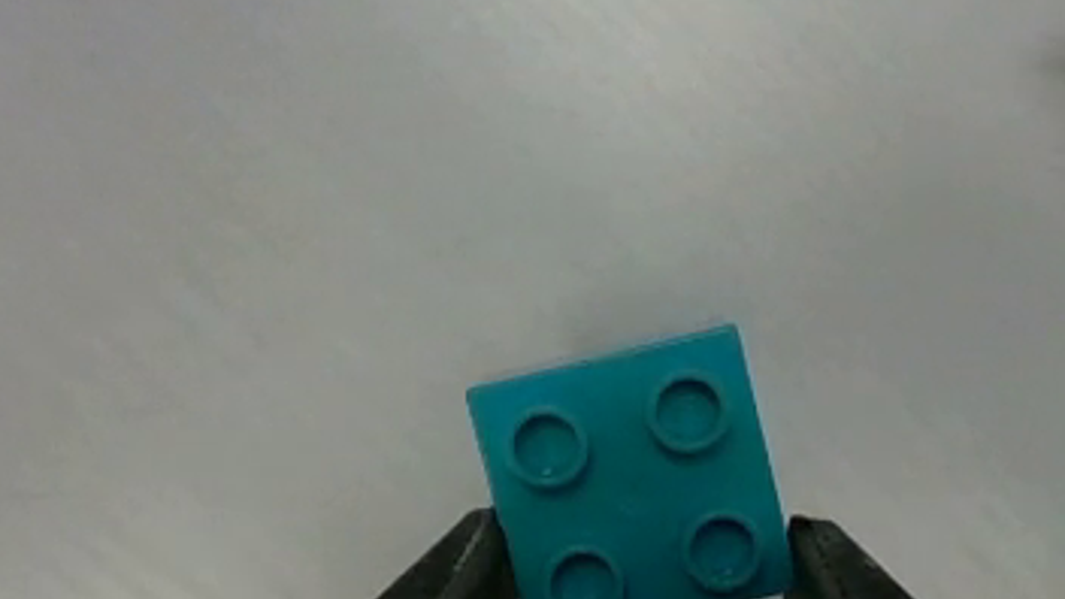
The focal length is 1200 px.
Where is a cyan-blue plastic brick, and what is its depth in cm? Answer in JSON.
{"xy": [630, 470], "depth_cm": 13.7}
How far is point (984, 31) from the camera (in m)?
0.170
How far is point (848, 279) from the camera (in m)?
0.172
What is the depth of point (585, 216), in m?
0.170
